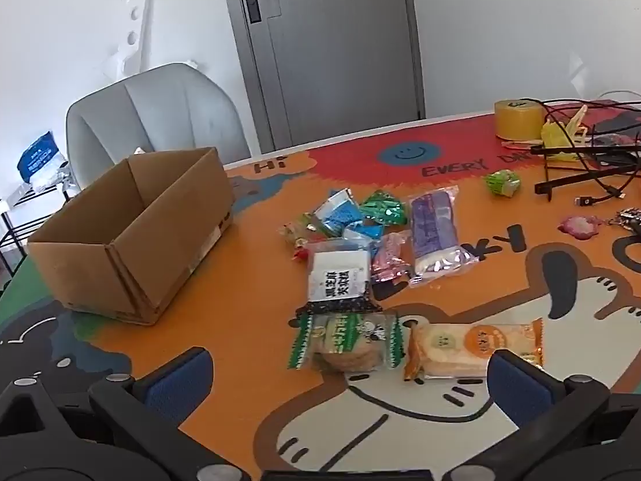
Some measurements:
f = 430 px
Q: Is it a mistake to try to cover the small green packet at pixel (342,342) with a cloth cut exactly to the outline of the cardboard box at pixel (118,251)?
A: no
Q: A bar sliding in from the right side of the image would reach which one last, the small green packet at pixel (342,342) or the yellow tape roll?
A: the small green packet
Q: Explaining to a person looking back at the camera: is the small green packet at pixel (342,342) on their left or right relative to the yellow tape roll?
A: right
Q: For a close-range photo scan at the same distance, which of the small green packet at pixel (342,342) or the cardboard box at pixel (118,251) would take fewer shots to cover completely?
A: the small green packet
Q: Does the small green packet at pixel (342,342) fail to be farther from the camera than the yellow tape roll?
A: yes
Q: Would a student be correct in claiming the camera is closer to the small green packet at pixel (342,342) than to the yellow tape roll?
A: yes
